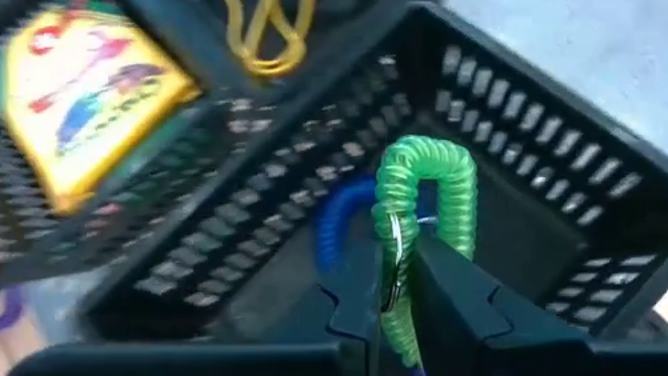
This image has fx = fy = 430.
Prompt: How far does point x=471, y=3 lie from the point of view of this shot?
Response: roughly 124.7cm

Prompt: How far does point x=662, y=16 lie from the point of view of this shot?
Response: roughly 109.3cm

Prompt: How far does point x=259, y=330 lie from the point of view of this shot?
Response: roughly 17.1cm

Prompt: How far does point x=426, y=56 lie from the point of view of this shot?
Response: roughly 15.5cm

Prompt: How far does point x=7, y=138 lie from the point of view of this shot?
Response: roughly 20.5cm

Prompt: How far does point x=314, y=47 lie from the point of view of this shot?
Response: roughly 20.8cm

